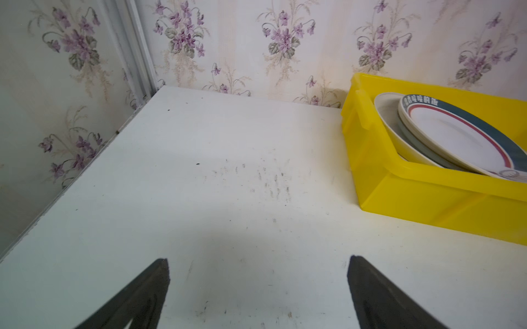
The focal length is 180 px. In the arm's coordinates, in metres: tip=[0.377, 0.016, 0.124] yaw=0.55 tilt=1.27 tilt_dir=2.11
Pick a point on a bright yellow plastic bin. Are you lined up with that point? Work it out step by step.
Bright yellow plastic bin: pixel (474, 203)
Going straight down, the gripper lands at: (252, 314)
Error right in the picture ≈ 0.238 m
Error up in the picture ≈ 0.080 m
Picture right, in the arm's axes = (cos(yaw), sin(yaw)) = (cos(0.55), sin(0.55)) = (0.853, 0.523)
Picture up, in the arm's axes = (-sin(yaw), cos(yaw)) = (-0.523, 0.853)
Move = error right × picture right + error up × picture up = 0.238 × (0.853, 0.523) + 0.080 × (-0.523, 0.853) = (0.161, 0.193) m
Target = tip + move = (0.377, 0.016) + (0.161, 0.193) = (0.538, 0.209) m
Distance to move = √(0.161² + 0.193²) = 0.251 m
Lined up (within 0.02 m)? 0.251 ≥ 0.02, so no
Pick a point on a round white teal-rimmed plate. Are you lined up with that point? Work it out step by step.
Round white teal-rimmed plate: pixel (454, 133)
Going straight down, the gripper lands at: (252, 314)
Error right in the picture ≈ 0.324 m
Error up in the picture ≈ 0.212 m
Picture right, in the arm's axes = (cos(yaw), sin(yaw)) = (cos(0.55), sin(0.55)) = (0.853, 0.523)
Picture up, in the arm's axes = (-sin(yaw), cos(yaw)) = (-0.523, 0.853)
Move = error right × picture right + error up × picture up = 0.324 × (0.853, 0.523) + 0.212 × (-0.523, 0.853) = (0.165, 0.350) m
Target = tip + move = (0.377, 0.016) + (0.165, 0.350) = (0.542, 0.366) m
Distance to move = √(0.165² + 0.350²) = 0.387 m
Lined up (within 0.02 m)? 0.387 ≥ 0.02, so no
